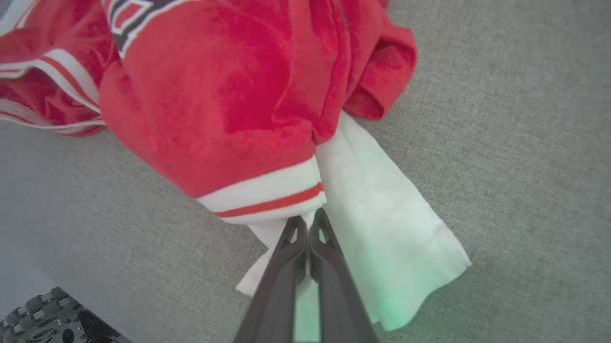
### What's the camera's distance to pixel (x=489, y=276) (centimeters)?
10.5

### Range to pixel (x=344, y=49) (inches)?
3.4

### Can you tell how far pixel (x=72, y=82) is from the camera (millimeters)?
112

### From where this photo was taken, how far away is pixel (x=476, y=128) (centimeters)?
11.4

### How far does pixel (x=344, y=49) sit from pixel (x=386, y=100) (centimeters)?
2.9

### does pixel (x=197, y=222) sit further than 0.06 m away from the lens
yes

